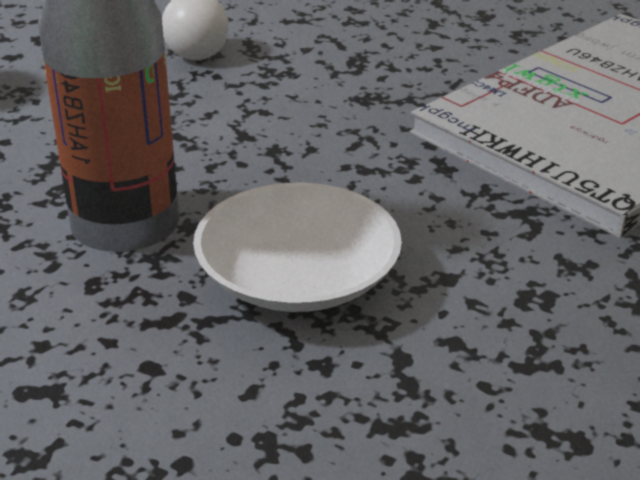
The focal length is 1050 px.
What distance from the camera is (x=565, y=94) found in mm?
569

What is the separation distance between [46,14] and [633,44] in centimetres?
36.0

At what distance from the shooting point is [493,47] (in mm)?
647

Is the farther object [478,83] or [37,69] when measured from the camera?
[37,69]

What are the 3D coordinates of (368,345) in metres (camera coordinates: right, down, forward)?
(0.019, 0.042, 0.418)

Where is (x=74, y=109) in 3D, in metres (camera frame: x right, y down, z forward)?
(-0.101, -0.054, 0.430)

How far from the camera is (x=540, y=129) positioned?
21.16 inches

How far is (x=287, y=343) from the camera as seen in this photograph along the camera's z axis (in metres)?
0.419

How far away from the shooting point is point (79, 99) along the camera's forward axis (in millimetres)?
426

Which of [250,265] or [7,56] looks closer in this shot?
[250,265]

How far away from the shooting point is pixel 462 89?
57.3cm

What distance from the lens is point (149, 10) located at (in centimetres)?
42.3

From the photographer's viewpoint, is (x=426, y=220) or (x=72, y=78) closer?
(x=72, y=78)

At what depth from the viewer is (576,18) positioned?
685mm

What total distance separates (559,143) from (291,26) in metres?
0.220

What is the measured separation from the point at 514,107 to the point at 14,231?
26.4 cm

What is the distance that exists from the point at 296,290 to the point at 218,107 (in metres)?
0.176
